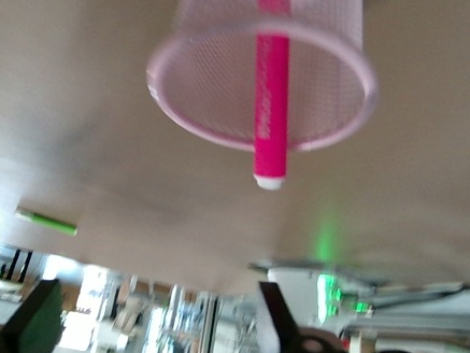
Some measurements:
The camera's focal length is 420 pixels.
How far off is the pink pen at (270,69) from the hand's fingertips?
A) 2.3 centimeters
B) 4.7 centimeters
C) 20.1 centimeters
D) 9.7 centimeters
D)
